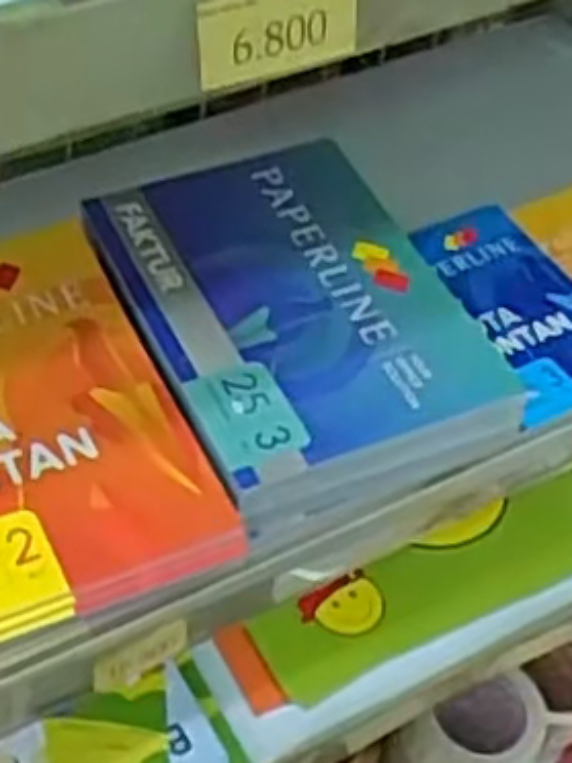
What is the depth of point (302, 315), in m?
0.646
